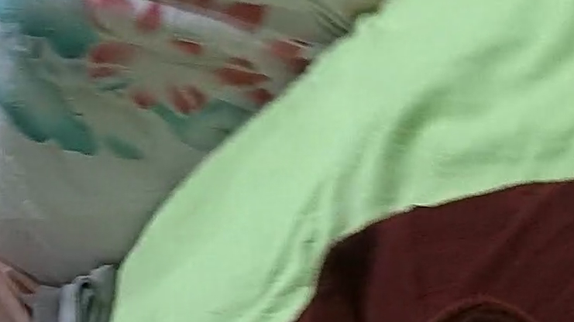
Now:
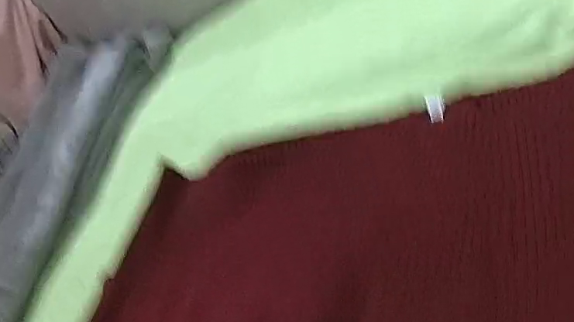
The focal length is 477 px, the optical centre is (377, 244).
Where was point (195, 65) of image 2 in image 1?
[131, 299]
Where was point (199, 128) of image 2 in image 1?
out of view
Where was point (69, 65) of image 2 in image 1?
[48, 304]
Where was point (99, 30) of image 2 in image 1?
[60, 271]
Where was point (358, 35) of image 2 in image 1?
[208, 279]
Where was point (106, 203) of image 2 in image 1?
out of view
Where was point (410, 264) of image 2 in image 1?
out of view
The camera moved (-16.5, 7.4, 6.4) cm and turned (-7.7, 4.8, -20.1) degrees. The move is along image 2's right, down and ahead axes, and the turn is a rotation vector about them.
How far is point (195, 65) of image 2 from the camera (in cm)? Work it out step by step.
In image 1: (131, 299)
Lens distortion: too large to triangulate
Depth by eye ≈ 47.6 cm
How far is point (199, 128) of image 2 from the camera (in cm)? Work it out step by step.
In image 1: out of view, so can't triangulate
Depth by eye ≈ 39.6 cm
